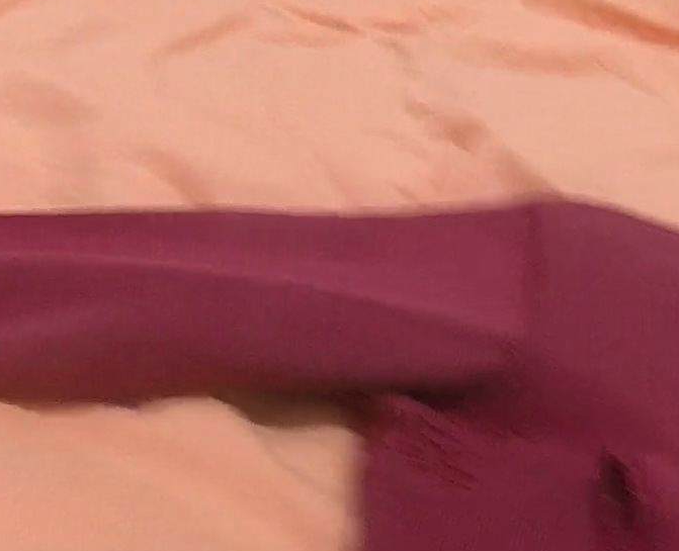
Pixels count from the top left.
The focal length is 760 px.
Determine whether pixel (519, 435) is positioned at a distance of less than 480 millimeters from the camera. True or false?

True.

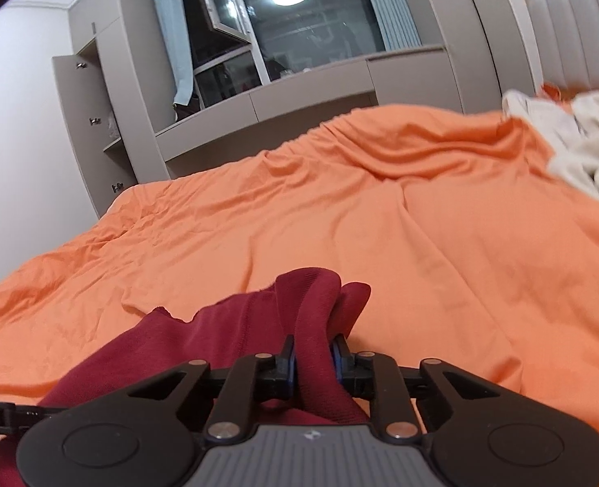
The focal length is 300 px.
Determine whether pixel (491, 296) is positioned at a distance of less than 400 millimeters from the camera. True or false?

True.

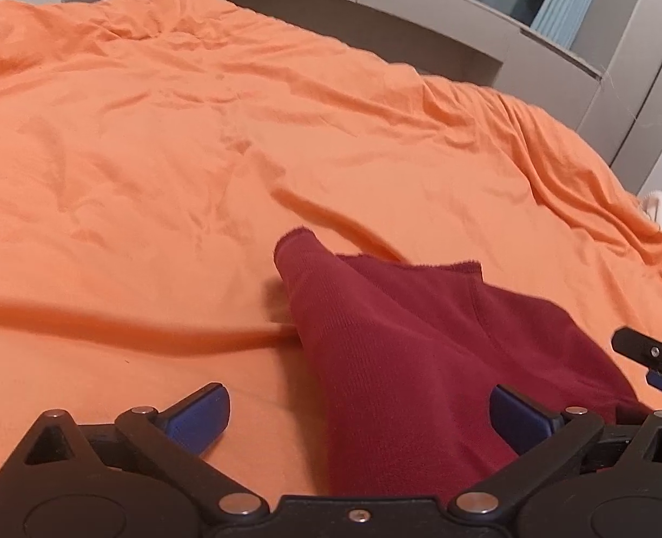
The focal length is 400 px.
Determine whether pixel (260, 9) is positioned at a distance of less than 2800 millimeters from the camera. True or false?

True.

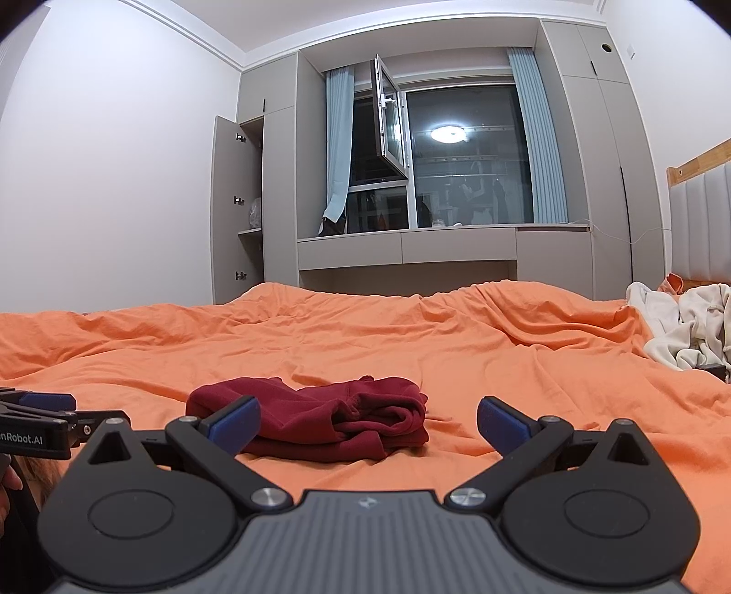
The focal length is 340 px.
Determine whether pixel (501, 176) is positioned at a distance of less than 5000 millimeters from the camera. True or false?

True.

